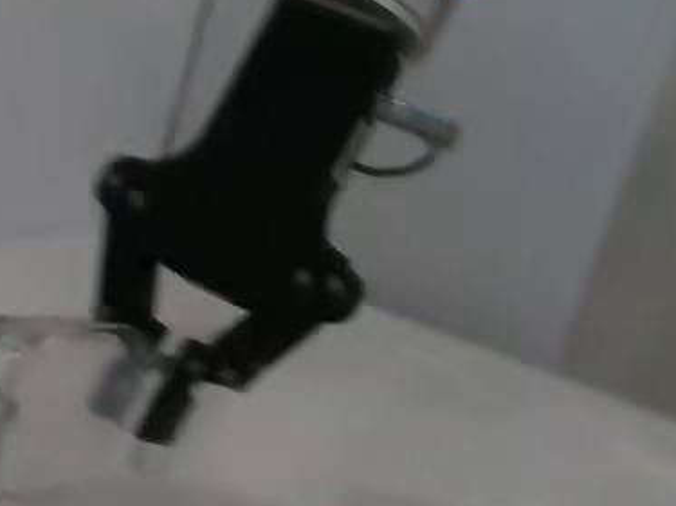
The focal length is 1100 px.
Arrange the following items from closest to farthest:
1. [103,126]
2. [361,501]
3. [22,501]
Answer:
[22,501]
[361,501]
[103,126]

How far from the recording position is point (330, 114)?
0.358 metres

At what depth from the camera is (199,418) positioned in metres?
0.594

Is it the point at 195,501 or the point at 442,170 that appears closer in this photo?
the point at 195,501

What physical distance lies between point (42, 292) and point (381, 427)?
0.784 feet

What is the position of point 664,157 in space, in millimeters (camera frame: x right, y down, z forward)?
(387, -114, 1336)

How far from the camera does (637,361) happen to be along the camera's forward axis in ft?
3.351

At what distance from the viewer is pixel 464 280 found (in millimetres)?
941

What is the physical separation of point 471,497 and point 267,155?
1.029ft

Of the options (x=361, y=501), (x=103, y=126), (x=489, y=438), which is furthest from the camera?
(x=103, y=126)

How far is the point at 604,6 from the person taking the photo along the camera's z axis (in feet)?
2.881

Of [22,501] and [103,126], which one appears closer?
[22,501]

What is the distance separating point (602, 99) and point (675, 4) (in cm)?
8.9

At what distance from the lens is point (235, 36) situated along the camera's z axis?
0.955 metres

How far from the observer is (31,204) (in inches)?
32.28

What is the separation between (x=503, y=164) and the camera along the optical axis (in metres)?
0.917

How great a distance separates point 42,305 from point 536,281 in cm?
42.5

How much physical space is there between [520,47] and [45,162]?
15.29 inches

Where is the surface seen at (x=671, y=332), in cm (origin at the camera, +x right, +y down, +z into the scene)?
(32.7, 7.8, 110.9)

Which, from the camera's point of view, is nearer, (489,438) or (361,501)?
(361,501)

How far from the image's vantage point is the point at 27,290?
2.328 ft

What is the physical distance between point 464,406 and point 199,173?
43.8 centimetres

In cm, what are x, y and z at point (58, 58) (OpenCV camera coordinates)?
(-20.1, -14.0, 77.9)
